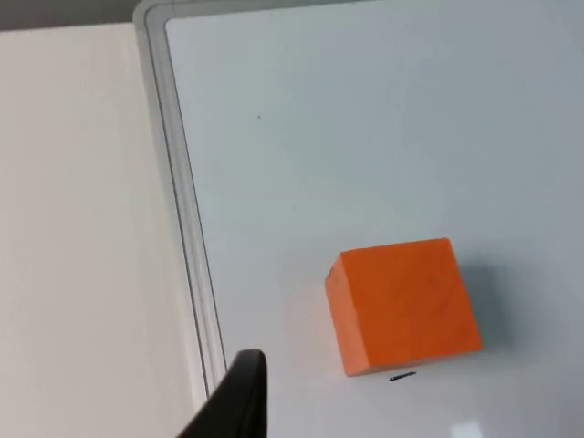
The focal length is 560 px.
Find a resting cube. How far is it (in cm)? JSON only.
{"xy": [400, 303], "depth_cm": 23.4}
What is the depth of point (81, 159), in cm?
30.3
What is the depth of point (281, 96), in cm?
32.7
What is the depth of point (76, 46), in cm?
33.0
